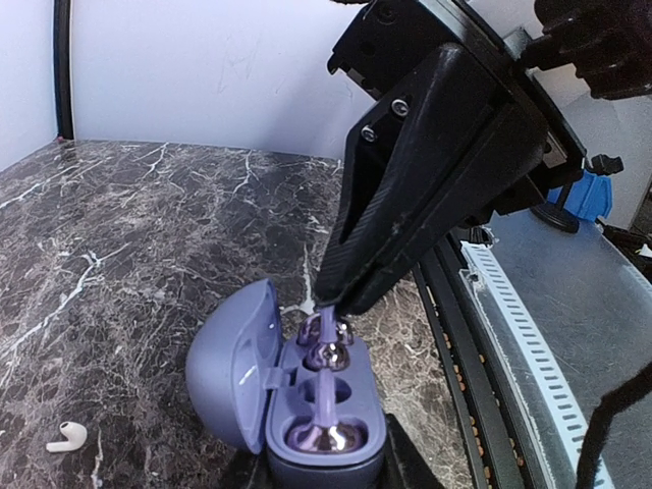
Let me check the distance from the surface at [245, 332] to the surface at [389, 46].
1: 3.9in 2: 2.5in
1
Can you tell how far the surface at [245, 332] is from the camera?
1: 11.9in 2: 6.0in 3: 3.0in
3
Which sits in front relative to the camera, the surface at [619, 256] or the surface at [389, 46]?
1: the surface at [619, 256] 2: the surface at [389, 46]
2
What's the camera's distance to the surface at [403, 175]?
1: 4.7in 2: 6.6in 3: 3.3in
3
